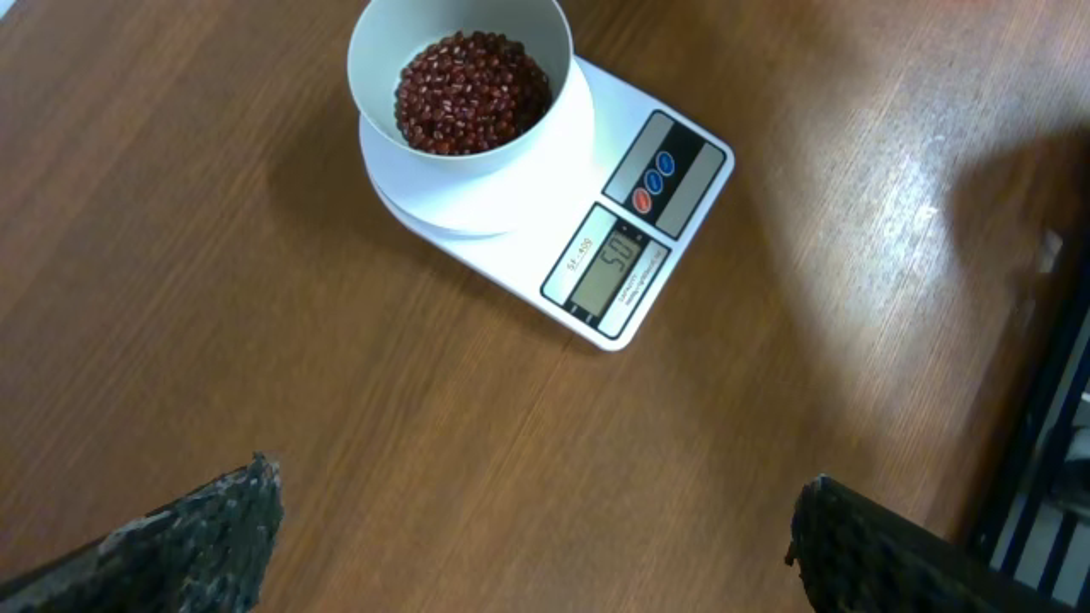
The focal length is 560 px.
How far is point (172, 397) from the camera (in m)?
0.350
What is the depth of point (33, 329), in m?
0.362
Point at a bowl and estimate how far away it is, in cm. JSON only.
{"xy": [402, 24], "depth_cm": 31.9}
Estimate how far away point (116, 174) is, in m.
0.382
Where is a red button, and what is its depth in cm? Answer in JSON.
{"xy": [641, 198], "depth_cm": 34.3}
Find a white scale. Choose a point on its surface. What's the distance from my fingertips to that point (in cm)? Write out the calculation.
Where the fingertips would meet: at (540, 503), depth ≈ 9.5 cm
White scale: at (573, 227), depth ≈ 33.7 cm
Ahead = object depth - fingertip depth = 33.7 - 9.5 = 24.2 cm
Right of the fingertips ≈ 1.8 cm
Down from the fingertips ≈ -8.3 cm
Distance = sqrt(ahead^2 + right^2 + down^2) = sqrt(24.2^2 + 1.8^2 + (-8.3)^2) = 25.6 cm
